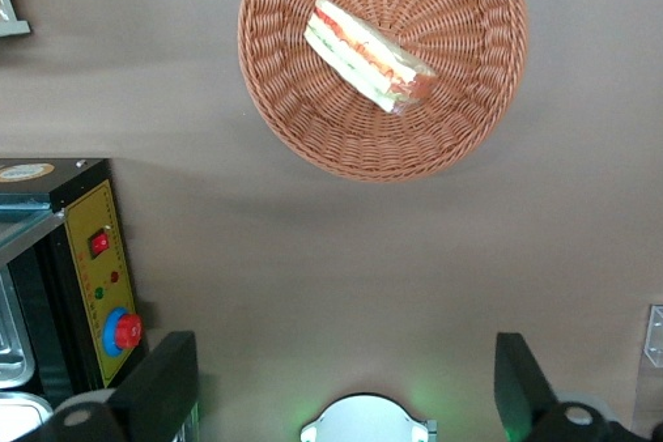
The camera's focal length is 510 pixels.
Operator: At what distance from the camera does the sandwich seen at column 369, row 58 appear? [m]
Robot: 0.473 metres
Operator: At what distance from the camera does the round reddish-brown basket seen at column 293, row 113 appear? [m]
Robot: 0.562 metres
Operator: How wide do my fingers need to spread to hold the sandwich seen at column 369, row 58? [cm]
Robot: 5.4 centimetres
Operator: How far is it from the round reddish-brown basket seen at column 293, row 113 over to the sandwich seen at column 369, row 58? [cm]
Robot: 13.1 centimetres
